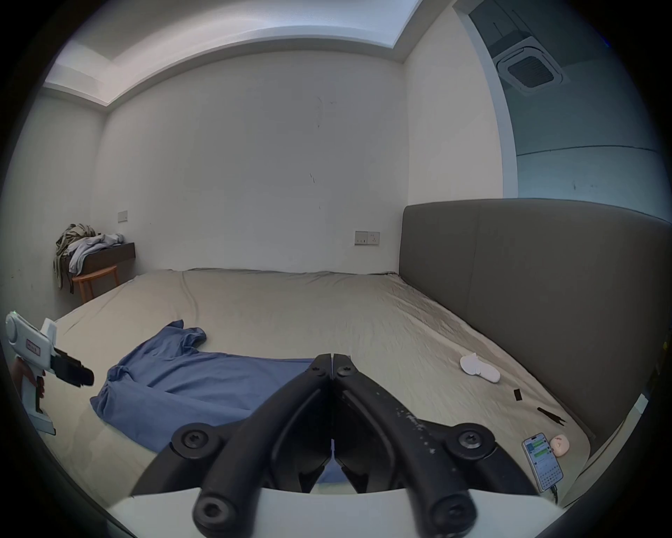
<question>What's the straight distance from the surface at (415, 306) over to the surface at (193, 133)? No need to be exact.</question>
<answer>1903 millimeters</answer>
<question>Can you tell how far the surface at (196, 126) is from the camera? No need to be exact.</question>
<answer>1001 millimeters</answer>
<question>So how far away from us is the surface at (295, 243) in this picture? No need to be exact.</question>
<answer>1320 millimeters</answer>
